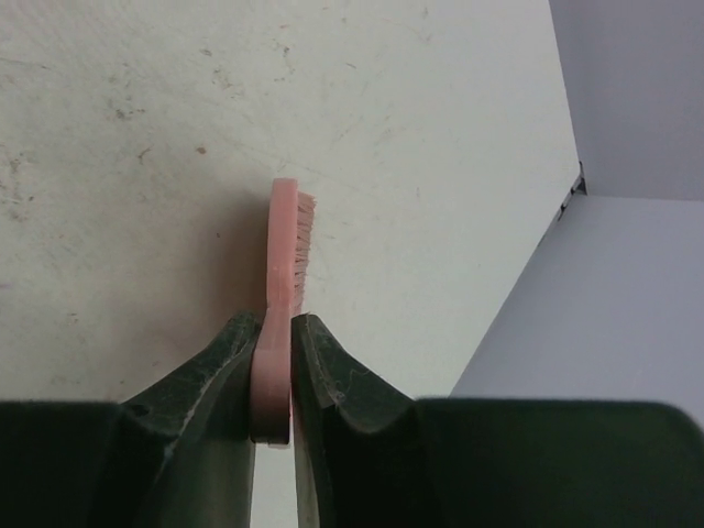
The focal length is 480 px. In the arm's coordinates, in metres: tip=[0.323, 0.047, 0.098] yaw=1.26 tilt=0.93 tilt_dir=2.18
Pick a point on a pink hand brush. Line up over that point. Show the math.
Pink hand brush: at (265, 398)
Going straight down, the gripper lands at: (147, 273)
Offset right in the picture ≈ -0.026 m, ignoring height (the point only appears right of the landing spot because of the viewpoint)
Offset up in the picture ≈ -0.006 m
Picture right, in the arm's axes = (cos(yaw), sin(yaw)) = (cos(1.26), sin(1.26)) = (0.306, 0.952)
Picture up, in the arm's axes = (-sin(yaw), cos(yaw)) = (-0.952, 0.306)
Move = offset right × picture right + offset up × picture up = -0.026 × (0.306, 0.952) + (-0.006) × (-0.952, 0.306) = (-0.002, -0.027) m
Target = tip + move = (0.323, 0.047) + (-0.002, -0.027) = (0.321, 0.020) m
Distance to move = √((-0.002)² + (-0.027)²) = 0.027 m
Lined up before the move (within 0.02 m)? 0.027 ≥ 0.02, so no
